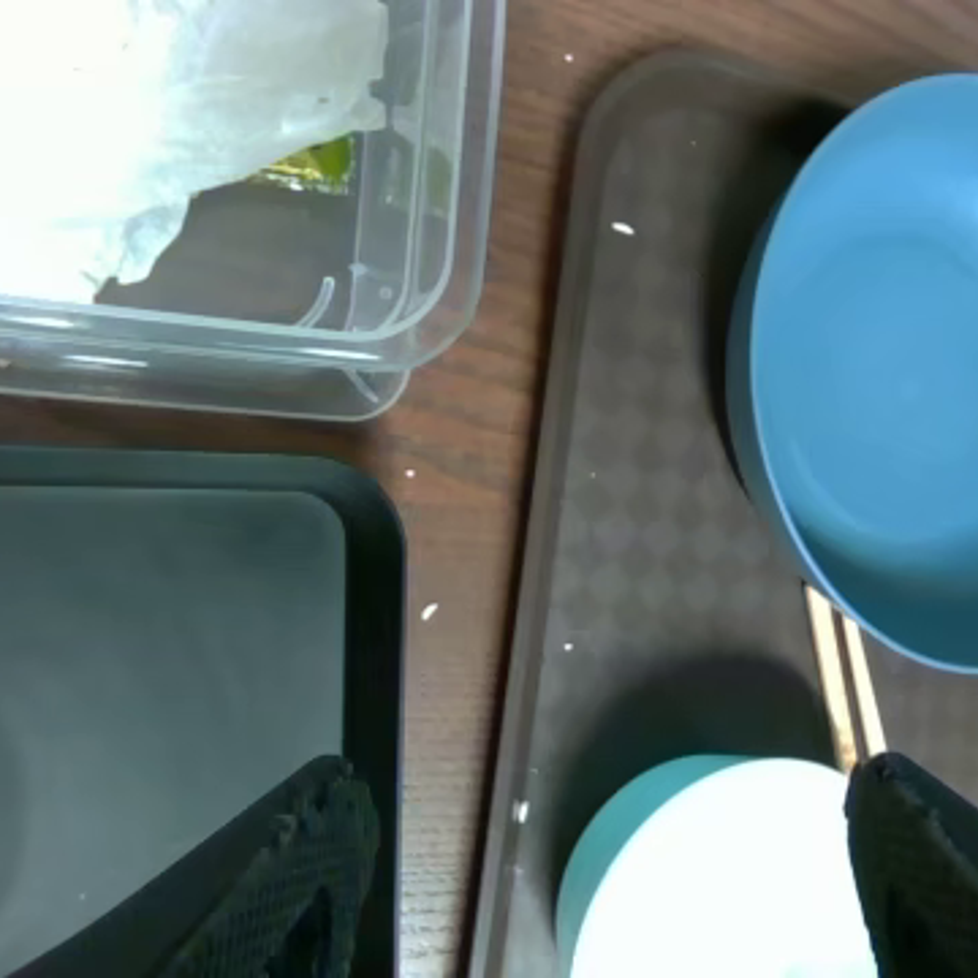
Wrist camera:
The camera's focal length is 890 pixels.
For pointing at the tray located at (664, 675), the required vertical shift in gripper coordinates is down.
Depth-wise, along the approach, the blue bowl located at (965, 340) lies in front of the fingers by 0.272 m.
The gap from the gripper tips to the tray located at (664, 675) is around 0.211 m.
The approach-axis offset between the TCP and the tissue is 0.132 m.
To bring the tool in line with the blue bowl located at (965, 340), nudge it right.
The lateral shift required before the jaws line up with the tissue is 0.125 m to the left.
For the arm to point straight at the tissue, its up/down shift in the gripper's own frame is 0.054 m up.
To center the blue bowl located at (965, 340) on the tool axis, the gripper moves 0.146 m to the right and 0.029 m down.
